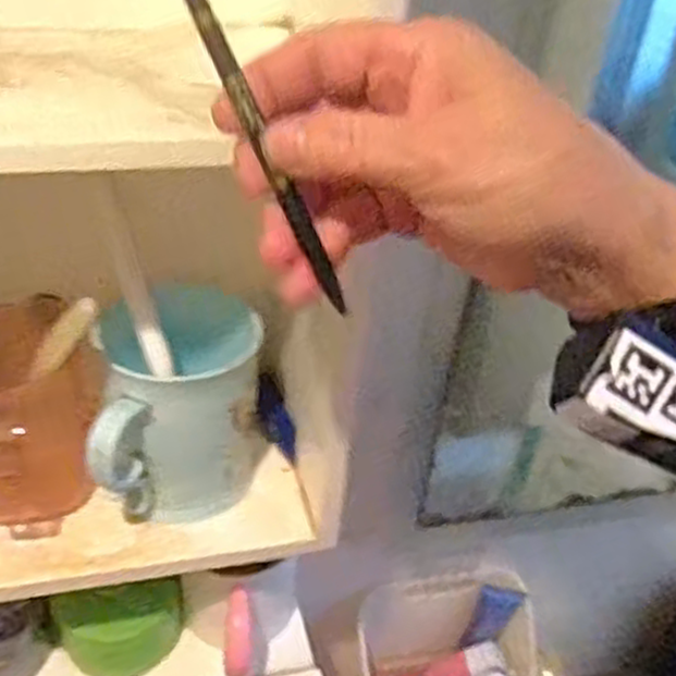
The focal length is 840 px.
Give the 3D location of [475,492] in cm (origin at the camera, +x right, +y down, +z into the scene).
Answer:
(11.6, 13.1, 71.5)

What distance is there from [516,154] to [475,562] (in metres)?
0.614

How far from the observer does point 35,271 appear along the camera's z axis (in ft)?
1.608

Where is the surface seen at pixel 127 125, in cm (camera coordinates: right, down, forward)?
(-8.0, -8.0, 31.8)

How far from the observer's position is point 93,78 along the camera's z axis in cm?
34.9

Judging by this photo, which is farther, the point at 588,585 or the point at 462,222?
the point at 588,585

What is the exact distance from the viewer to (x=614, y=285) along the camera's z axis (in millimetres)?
263

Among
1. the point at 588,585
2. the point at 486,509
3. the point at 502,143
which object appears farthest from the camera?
the point at 588,585

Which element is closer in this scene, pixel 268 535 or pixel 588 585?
pixel 268 535

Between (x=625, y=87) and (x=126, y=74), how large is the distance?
139.6 centimetres

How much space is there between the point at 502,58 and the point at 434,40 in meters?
0.021

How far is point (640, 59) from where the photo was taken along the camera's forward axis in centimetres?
151.2

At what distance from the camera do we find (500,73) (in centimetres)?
24.5

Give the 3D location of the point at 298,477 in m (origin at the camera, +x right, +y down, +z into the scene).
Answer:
(-0.023, 0.084, 0.510)

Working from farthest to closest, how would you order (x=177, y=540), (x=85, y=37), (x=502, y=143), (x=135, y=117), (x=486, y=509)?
(x=486, y=509), (x=177, y=540), (x=85, y=37), (x=135, y=117), (x=502, y=143)

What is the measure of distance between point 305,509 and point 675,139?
4.006 ft

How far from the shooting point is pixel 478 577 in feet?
2.611

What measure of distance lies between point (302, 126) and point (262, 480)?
296mm

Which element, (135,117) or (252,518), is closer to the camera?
(135,117)

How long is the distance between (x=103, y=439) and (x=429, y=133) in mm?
241

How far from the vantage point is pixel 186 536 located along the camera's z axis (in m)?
0.470

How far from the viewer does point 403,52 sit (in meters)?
0.253

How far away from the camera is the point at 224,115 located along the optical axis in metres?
0.267
